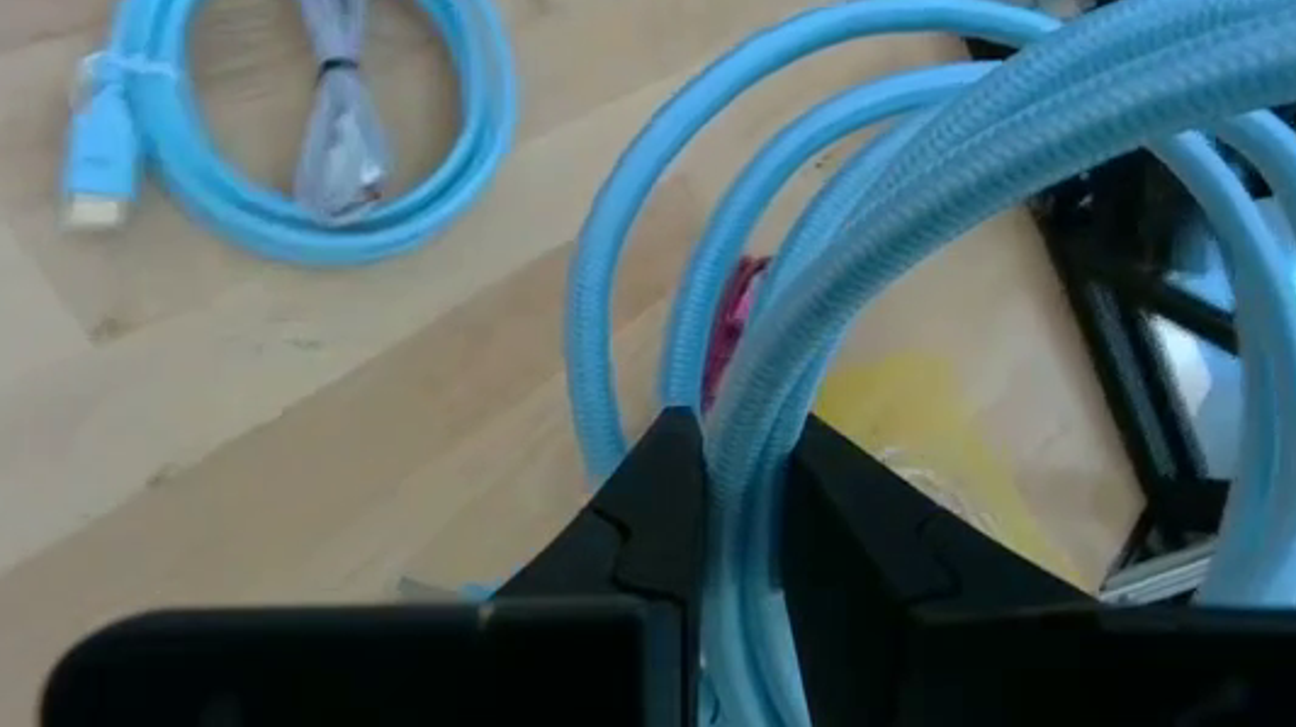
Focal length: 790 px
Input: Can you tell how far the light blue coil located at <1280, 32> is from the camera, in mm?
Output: 65 mm.
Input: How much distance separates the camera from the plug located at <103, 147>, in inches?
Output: The plug located at <103, 147> sits about 9.6 in away.
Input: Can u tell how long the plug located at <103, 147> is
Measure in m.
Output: It's about 0.045 m long.
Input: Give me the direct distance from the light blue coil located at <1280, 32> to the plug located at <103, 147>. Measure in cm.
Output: Somewhere around 28.9 cm.
